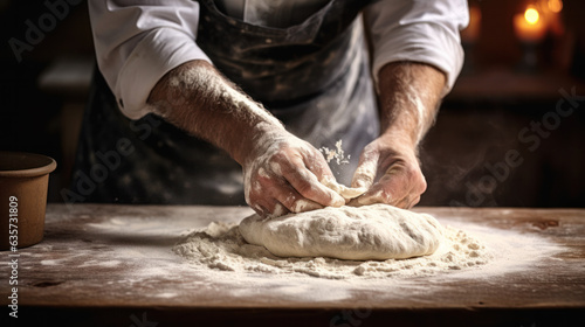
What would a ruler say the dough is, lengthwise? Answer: Somewhere around 0.27 metres.
